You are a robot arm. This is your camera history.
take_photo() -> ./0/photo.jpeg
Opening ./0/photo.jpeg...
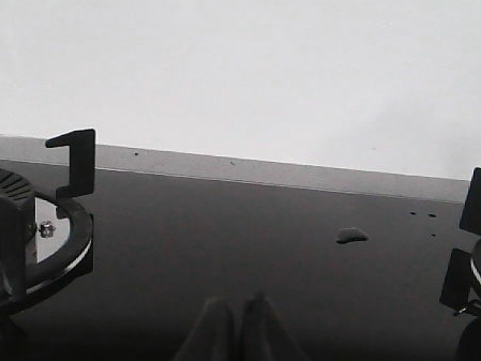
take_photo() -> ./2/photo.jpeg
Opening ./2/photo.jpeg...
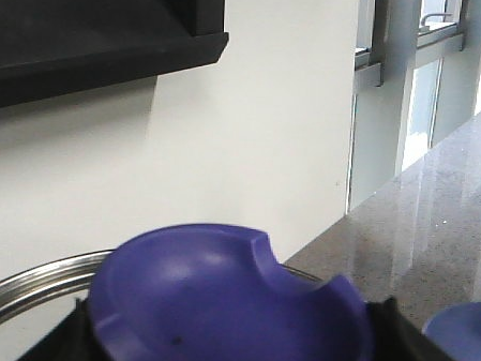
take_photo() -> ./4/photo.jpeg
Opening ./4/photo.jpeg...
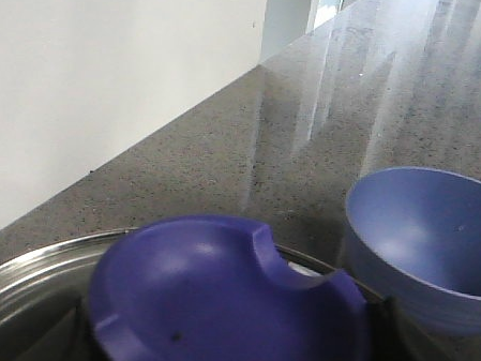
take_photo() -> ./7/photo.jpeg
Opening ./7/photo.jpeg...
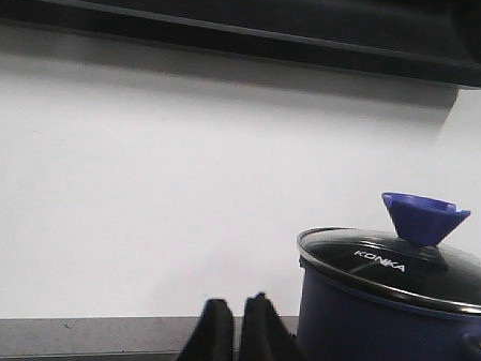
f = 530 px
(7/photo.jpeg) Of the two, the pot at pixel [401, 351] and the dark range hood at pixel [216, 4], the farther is the dark range hood.
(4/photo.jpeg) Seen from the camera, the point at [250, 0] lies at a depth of 0.672 m.
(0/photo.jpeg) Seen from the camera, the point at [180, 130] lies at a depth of 0.569 m.
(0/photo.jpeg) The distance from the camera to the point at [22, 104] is 0.554 m.
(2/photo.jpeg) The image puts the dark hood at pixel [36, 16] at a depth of 0.294 m.
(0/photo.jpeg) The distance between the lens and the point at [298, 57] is 0.548 m.
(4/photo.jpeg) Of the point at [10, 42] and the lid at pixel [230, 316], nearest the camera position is the lid at pixel [230, 316].
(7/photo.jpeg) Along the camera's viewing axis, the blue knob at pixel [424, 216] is 0.352 m out.
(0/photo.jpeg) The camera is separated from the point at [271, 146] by 0.580 m.
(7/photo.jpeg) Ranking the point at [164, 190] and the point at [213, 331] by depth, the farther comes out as the point at [164, 190].
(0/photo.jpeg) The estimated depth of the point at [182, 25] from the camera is 0.532 m.
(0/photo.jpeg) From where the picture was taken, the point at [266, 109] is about 0.565 m away.
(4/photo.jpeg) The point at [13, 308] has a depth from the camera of 0.171 m.
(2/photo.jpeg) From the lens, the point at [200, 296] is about 0.125 m away.
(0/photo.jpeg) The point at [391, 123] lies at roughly 0.576 m from the camera.
